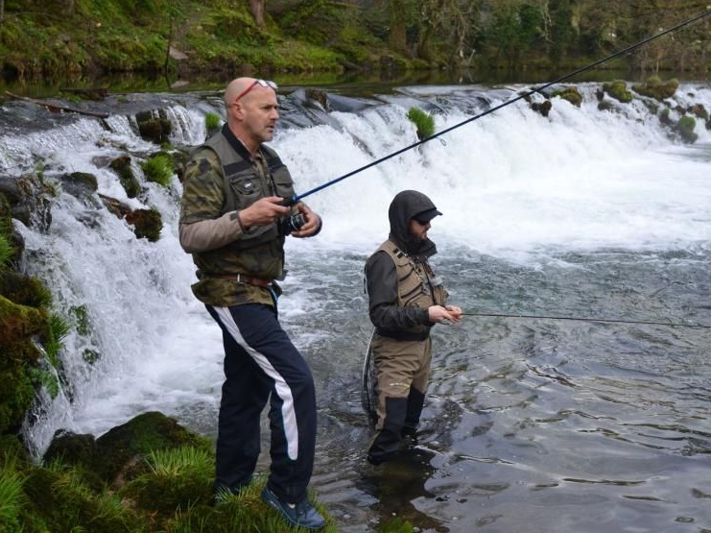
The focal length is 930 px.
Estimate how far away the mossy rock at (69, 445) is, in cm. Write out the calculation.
Edges: (46, 449), (95, 449)
Real span ≈ 25.9 cm
Span in pixels = 95 − 46 = 49 px
Distance = focal length × real span ÷ span in pixels = 930 × 25.9 ÷ 49 = 491.6 cm
